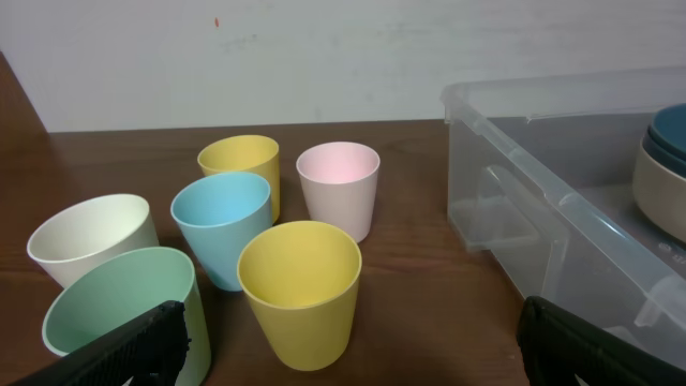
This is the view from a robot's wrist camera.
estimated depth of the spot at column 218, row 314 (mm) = 283
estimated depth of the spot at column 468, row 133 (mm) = 277
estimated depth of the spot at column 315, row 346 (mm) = 218
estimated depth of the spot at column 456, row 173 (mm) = 325
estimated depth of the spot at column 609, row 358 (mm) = 61
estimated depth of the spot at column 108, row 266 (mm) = 220
